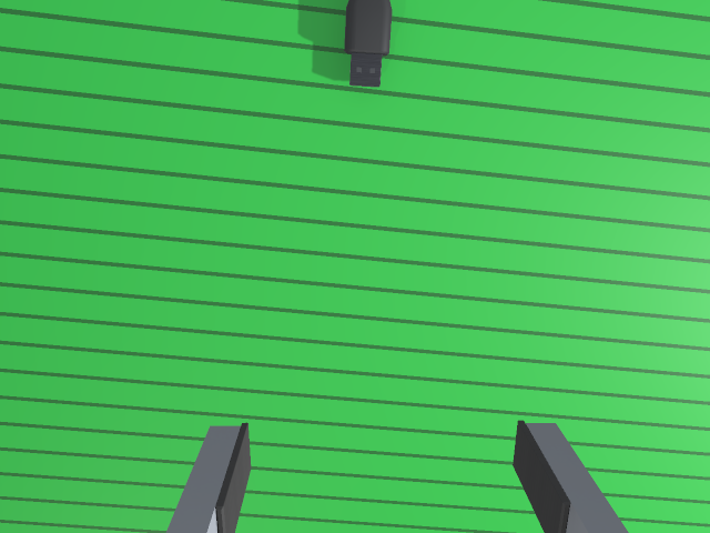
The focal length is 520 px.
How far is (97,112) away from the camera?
0.695 feet

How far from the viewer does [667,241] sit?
9.14 inches

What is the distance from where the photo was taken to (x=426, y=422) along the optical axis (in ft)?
0.83

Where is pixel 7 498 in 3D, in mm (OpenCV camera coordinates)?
(-172, 114, 258)

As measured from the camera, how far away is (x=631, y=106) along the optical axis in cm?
21.7

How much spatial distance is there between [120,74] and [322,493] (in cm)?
21.2

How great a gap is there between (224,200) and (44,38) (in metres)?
0.09

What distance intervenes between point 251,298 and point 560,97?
0.16 metres

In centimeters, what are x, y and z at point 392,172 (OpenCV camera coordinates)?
(1.6, -4.0, 22.1)

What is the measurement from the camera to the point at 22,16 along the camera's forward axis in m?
0.20

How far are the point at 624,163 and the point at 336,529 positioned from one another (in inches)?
8.75

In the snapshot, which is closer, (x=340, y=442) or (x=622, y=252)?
(x=622, y=252)

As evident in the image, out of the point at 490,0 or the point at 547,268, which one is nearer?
the point at 490,0

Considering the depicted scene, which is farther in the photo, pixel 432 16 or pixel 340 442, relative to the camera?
pixel 340 442

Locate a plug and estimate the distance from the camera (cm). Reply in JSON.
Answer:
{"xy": [367, 39], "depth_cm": 19.7}

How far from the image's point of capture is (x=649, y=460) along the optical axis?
26.2 centimetres

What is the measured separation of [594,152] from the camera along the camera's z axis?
0.22 meters

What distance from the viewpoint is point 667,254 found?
234mm
